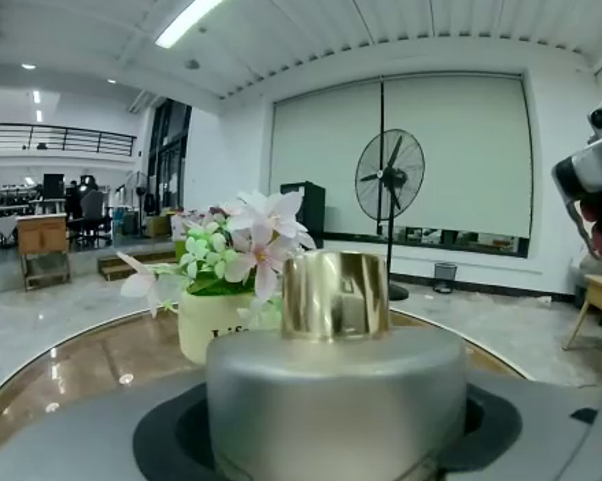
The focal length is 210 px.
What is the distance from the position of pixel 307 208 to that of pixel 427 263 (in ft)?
4.719

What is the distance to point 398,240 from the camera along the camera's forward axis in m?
2.339

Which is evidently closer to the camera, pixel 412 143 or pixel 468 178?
pixel 412 143

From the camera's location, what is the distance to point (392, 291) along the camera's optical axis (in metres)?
1.734

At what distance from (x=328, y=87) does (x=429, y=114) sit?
1.487m

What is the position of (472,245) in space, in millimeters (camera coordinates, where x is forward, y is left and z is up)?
(1917, -1966, -32)

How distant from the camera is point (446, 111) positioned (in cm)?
189.2

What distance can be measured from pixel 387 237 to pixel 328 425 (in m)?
2.586

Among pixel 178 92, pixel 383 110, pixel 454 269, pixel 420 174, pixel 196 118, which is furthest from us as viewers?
pixel 196 118

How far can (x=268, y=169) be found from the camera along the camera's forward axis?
10.755 ft

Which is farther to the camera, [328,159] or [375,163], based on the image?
[328,159]

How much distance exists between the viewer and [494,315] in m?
1.128

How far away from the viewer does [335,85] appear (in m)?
2.598

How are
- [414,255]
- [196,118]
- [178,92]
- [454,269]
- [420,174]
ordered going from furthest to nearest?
[196,118] → [178,92] → [414,255] → [454,269] → [420,174]

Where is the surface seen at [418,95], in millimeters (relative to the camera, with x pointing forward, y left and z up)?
(2046, -1382, 1846)

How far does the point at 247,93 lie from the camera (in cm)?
322.6

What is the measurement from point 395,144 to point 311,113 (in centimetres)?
183.3

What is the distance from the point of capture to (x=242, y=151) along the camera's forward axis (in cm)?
339.8

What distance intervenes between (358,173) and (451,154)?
1.165 metres

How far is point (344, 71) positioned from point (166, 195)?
570.3 cm

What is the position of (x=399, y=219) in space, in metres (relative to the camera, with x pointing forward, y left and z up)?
(2.273, -1.156, 0.258)

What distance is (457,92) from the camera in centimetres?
178.5
